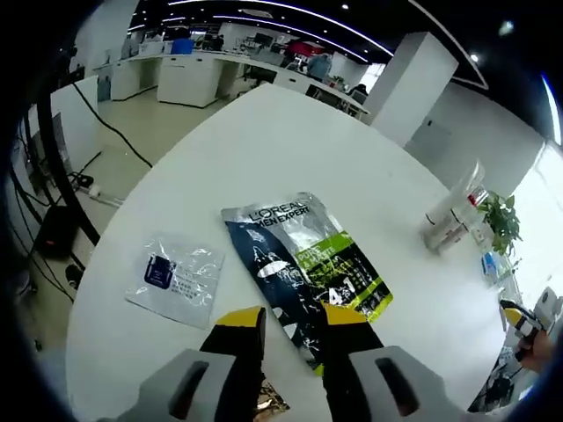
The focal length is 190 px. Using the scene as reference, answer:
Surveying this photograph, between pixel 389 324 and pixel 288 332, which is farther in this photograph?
pixel 389 324

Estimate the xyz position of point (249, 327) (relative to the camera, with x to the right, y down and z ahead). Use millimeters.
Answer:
(-21, 55, 84)

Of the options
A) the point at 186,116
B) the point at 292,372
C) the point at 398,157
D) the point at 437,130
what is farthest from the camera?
the point at 437,130

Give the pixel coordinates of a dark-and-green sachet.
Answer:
[303, 267]

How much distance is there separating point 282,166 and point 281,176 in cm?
2.1

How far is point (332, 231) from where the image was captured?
187 millimetres

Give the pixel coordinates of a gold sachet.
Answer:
(273, 406)

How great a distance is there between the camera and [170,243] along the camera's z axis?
0.115 metres

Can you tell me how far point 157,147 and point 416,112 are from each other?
3.031 meters

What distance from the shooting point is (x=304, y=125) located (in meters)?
0.375

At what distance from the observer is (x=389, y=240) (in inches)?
8.84

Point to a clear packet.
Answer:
[175,280]

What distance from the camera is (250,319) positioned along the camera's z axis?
0.091 metres

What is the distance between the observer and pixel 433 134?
2154mm

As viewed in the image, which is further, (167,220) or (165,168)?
(165,168)

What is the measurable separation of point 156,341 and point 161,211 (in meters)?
0.099

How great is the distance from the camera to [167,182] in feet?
0.470

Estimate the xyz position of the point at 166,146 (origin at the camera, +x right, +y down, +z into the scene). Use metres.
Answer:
(-0.996, -0.617, 1.171)

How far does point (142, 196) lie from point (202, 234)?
0.231ft

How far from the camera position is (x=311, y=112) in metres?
0.484
